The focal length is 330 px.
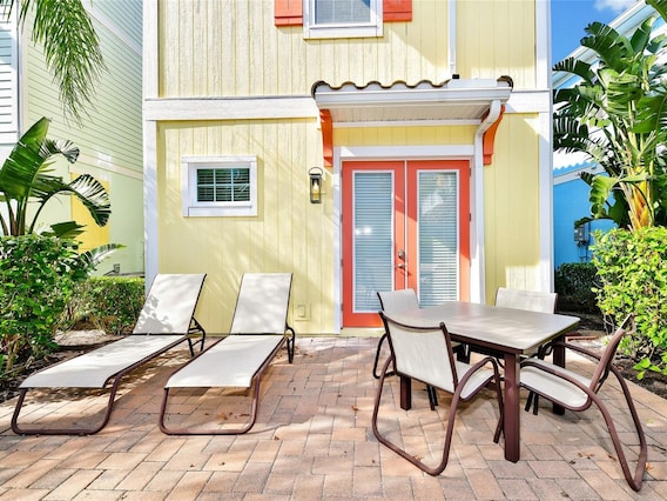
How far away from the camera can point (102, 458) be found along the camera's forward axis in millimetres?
2499

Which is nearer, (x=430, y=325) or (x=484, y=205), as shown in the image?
(x=430, y=325)

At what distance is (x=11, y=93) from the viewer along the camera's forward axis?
6597 mm

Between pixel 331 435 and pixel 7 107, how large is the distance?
853 cm

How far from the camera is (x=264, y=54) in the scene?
17.5 feet

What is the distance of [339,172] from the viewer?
5.22 metres

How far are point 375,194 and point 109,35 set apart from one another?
29.2ft

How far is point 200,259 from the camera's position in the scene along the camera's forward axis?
549cm

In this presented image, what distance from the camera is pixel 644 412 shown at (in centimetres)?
286

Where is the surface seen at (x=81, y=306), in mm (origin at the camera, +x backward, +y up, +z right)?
(-5248, -865, -3890)

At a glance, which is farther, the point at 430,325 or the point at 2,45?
the point at 2,45

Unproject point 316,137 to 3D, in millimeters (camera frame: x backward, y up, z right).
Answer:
(-5265, 1825, -262)

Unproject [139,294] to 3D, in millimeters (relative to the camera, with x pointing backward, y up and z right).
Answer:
(-5643, -740, -3251)

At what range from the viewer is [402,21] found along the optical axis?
16.8 ft

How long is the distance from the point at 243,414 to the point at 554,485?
8.11ft

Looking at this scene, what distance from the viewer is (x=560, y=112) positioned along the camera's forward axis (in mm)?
5374

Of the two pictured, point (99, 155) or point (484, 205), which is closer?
point (484, 205)

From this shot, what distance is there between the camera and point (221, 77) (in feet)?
17.8

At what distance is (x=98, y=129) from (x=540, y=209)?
1030 cm

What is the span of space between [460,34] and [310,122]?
274cm

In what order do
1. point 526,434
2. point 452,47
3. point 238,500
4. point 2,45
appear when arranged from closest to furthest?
1. point 238,500
2. point 526,434
3. point 452,47
4. point 2,45

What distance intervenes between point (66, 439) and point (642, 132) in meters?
6.66

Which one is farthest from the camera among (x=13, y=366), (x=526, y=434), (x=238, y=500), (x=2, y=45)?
(x=2, y=45)
